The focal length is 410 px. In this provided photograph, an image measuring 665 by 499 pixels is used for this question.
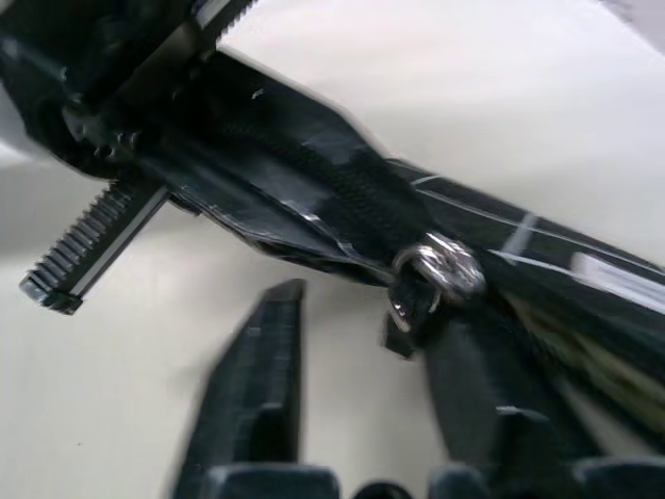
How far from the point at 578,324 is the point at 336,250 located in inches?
1.87

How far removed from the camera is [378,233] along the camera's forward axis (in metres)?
0.081

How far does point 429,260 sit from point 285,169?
0.123 feet

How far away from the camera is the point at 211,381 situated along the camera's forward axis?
6.6cm

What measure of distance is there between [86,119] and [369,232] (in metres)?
0.065

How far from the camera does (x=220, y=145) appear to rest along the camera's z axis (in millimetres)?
96

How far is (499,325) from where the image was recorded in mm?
74

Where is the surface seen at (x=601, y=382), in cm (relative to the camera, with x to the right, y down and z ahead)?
(5.1, 2.5, 7.6)

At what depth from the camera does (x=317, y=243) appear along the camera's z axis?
0.278ft

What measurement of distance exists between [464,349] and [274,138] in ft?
0.195

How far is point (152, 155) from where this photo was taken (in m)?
0.096

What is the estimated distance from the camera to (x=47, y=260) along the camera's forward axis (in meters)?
0.103

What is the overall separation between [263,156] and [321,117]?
1.6 centimetres

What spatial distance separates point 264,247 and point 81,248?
50 millimetres

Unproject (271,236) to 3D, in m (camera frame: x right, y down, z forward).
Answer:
(-0.012, -0.003, 0.086)

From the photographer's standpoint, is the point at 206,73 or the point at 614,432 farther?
the point at 206,73

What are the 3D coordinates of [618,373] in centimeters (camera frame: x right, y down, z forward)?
(5.3, 2.3, 7.4)

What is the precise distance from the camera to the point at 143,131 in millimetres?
95

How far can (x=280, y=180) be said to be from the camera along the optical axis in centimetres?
8.9
